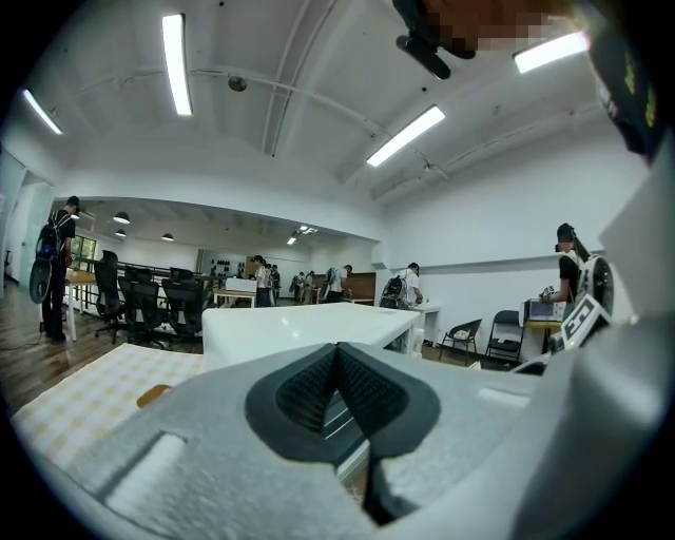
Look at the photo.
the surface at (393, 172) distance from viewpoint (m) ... 2.82
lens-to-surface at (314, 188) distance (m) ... 2.97
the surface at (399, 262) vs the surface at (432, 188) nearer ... surface at (432, 188)
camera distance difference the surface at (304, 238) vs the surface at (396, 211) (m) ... 2.13
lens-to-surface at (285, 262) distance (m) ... 5.35
